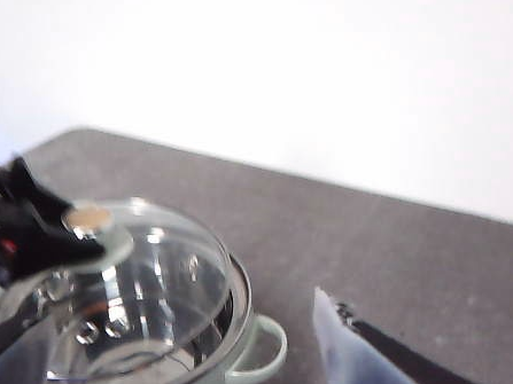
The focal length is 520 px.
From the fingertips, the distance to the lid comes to 43.8 centimeters.
